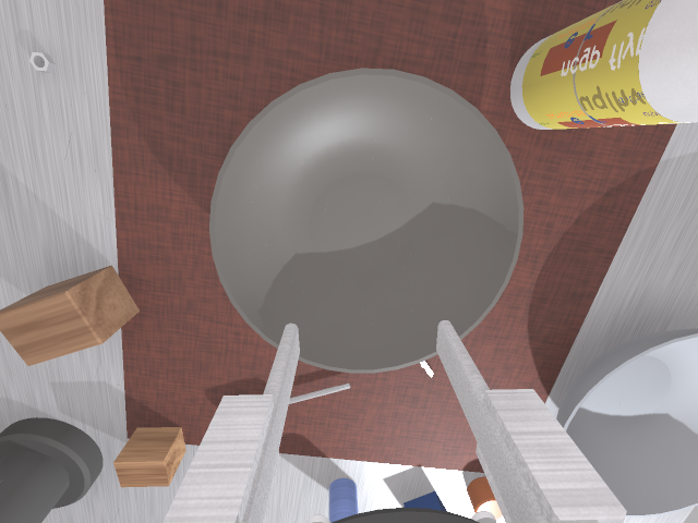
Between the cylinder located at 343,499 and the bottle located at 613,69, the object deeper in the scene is the cylinder.
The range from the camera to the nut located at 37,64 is twenty centimetres.
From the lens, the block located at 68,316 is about twenty-one centimetres away.
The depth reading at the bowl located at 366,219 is twenty-four centimetres.
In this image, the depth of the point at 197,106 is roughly twenty-one centimetres.
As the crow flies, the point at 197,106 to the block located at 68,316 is sixteen centimetres.
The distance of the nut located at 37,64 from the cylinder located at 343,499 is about forty centimetres.
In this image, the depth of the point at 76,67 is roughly twenty centimetres.
